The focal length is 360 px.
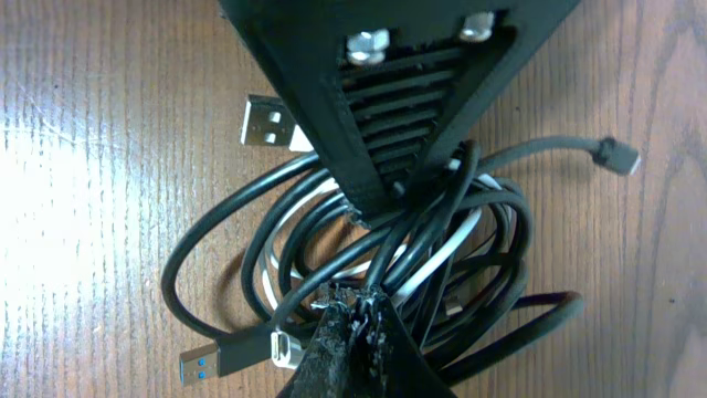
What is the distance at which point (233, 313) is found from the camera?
16.0 centimetres

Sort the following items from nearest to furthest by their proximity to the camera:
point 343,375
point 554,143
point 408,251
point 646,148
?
point 343,375 → point 408,251 → point 554,143 → point 646,148

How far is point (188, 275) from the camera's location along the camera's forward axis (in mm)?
156

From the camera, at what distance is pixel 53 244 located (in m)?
0.143

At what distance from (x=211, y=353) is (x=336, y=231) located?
73 mm

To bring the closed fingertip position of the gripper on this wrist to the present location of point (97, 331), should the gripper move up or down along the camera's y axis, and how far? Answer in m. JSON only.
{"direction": "down", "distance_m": 0.020}

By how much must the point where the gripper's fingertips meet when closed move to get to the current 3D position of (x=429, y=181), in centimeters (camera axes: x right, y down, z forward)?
(2.2, -3.9, 0.6)

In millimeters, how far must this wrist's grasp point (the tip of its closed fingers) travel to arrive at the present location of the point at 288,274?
46

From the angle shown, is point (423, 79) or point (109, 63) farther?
point (109, 63)

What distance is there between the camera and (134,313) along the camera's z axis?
0.493 ft

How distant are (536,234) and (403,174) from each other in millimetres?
145

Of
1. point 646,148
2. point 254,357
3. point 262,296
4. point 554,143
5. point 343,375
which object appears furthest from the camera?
point 646,148

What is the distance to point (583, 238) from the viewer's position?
0.212m

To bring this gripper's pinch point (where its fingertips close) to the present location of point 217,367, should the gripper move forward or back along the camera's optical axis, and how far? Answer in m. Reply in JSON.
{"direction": "forward", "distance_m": 0.038}

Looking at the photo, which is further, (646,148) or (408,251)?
(646,148)

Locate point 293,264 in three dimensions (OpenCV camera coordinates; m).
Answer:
(-0.023, 0.027, 0.146)

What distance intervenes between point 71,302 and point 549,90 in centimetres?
25.8

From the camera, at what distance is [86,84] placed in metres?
0.146

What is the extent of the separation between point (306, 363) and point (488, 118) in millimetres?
169

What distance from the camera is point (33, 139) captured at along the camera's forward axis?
141 mm

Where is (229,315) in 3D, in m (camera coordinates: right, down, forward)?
(-0.054, 0.053, 0.160)

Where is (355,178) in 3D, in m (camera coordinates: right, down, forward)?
(0.001, -0.005, 0.086)

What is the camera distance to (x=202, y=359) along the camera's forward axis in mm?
131

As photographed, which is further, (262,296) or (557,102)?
(557,102)

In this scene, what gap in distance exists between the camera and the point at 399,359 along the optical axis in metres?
0.066

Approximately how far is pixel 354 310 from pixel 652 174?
239 mm

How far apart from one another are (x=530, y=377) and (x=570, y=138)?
13.7cm
